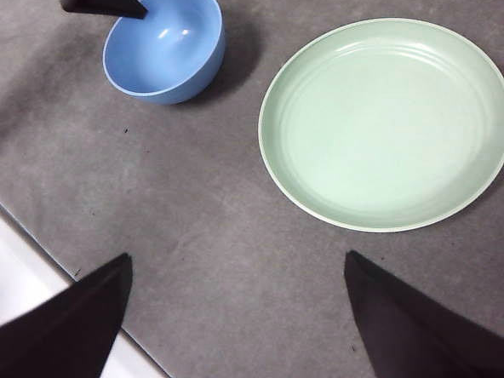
Lateral shift needed to align the end effector with the white floor strip @ (11, 293)?
1) 23.3 cm to the left 2) 23.3 cm to the right
Answer:
1) 23.3 cm to the left
Lateral shift needed to align the end effector with the blue bowl @ (163, 41)?
1) 8.7 cm to the right 2) 8.7 cm to the left
Answer:
2) 8.7 cm to the left
After going 50 cm forward, am I still short of the white floor strip @ (11, 293)?
1) No 2) Yes
Answer:
1) No
If the gripper moves 20 cm in the direction it points, is it still short of the blue bowl @ (163, 41), or not?
1) No 2) Yes
Answer:
2) Yes
in the cam frame, jaws up or down toward the blue bowl @ (163, 41)
1) down 2) up
Answer:
2) up
Please tell me if, in the camera image, the end effector must shift up or down to be aimed at the white floor strip @ (11, 293).
1) down 2) up
Answer:
1) down
